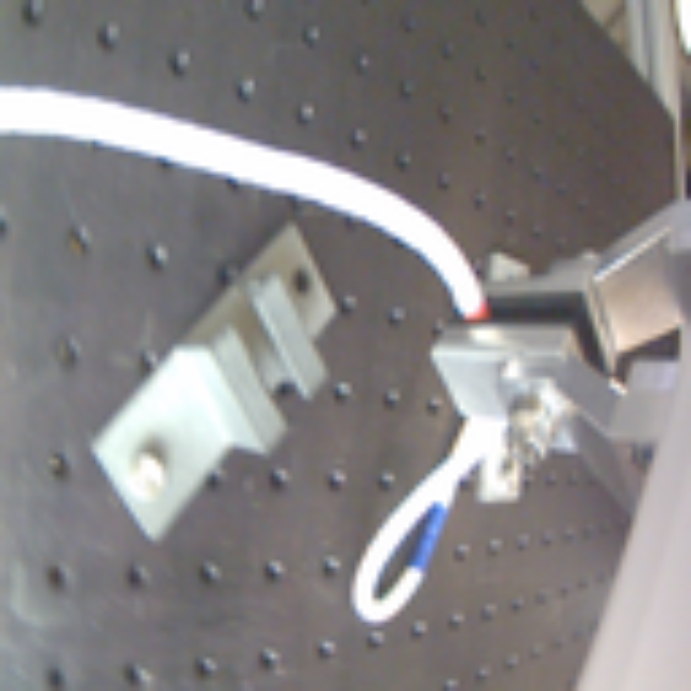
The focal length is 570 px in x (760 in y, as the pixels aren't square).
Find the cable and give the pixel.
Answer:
(272, 159)

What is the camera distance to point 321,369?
17.5 cm

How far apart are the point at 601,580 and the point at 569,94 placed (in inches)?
9.18

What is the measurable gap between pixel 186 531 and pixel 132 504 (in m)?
0.020

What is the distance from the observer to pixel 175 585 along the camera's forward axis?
173 mm

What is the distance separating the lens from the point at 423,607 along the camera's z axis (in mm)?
240

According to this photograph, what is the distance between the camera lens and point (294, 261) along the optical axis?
0.649 ft

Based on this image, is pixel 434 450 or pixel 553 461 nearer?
pixel 434 450

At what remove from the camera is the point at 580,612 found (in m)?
0.324

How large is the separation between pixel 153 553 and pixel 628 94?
38.8 centimetres

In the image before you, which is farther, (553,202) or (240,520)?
(553,202)

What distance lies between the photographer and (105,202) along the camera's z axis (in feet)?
0.527

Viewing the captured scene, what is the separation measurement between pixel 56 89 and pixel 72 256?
0.126ft

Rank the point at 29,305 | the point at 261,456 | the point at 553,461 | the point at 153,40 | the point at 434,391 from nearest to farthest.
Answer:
the point at 29,305
the point at 153,40
the point at 261,456
the point at 434,391
the point at 553,461

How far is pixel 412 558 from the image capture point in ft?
0.766

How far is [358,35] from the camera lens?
22.0cm

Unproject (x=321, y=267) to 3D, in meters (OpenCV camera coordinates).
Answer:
(-0.008, -0.023, 0.208)

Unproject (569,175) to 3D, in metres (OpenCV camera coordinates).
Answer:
(0.134, -0.077, 0.315)
